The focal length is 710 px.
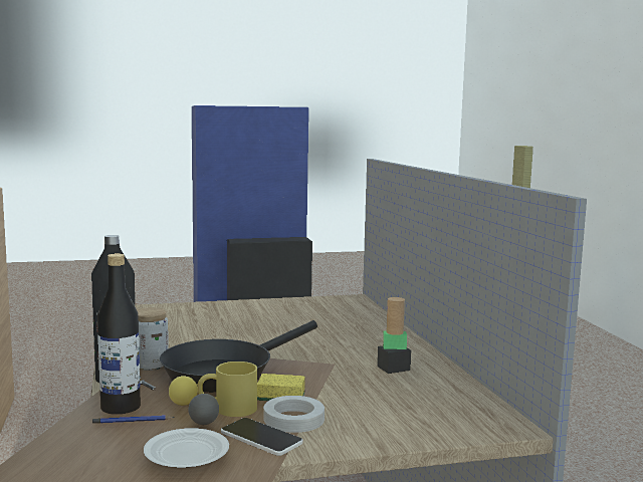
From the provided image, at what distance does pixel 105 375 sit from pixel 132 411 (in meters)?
0.088

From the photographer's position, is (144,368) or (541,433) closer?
(541,433)

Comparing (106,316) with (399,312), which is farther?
(399,312)

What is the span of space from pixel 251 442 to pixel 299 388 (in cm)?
20.8

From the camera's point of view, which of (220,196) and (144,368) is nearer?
(144,368)

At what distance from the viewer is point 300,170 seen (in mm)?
2804

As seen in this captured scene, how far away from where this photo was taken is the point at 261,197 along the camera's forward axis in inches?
109.49

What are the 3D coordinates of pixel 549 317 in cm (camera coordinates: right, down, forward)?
(40.9, 13.8, 129.8)

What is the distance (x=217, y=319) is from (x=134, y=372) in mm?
635

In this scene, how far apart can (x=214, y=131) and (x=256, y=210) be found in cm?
34.7

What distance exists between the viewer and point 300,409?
1377 millimetres

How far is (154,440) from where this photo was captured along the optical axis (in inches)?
47.55

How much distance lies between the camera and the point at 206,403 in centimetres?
128.5

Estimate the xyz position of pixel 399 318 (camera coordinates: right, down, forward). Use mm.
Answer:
(173, 173, 1593)

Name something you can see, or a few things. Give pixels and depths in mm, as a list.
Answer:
- ball [183, 391]: 1363 mm
- block [394, 359]: 1594 mm
- mug [234, 389]: 1335 mm
- jar [152, 336]: 1556 mm

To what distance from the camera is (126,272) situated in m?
1.464

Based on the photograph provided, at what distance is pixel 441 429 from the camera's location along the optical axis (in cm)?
131.9

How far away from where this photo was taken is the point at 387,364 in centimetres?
159.2
